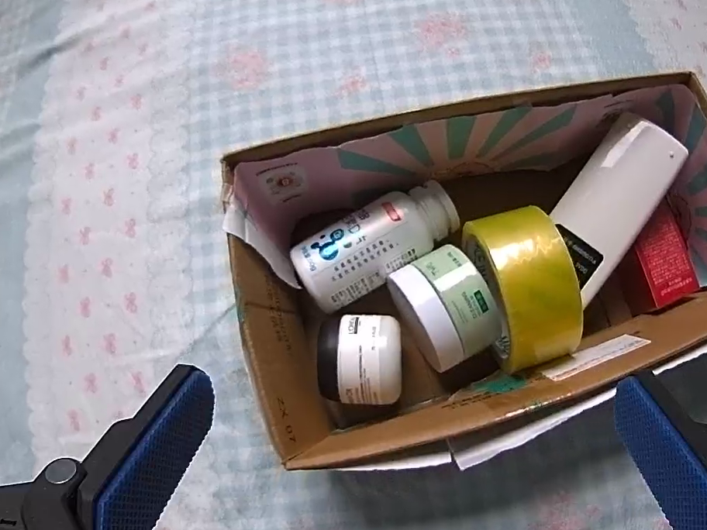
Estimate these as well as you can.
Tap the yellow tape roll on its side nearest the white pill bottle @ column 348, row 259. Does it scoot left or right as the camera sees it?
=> right
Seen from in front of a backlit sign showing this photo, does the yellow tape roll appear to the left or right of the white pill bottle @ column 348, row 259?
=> right
